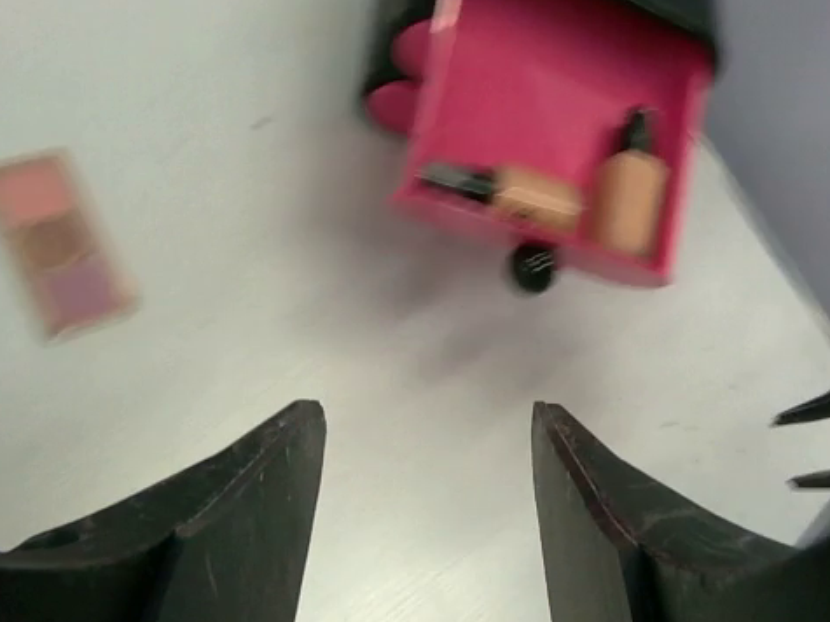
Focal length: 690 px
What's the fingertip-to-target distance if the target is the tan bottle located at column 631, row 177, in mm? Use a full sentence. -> The tan bottle located at column 631, row 177 is located 284 mm from the end effector's fingertips.
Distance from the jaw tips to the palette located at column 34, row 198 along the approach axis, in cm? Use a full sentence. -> The remaining forward travel before the fingers are even with the palette located at column 34, row 198 is 21.3 cm.
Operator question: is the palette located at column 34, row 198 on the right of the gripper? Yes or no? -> no
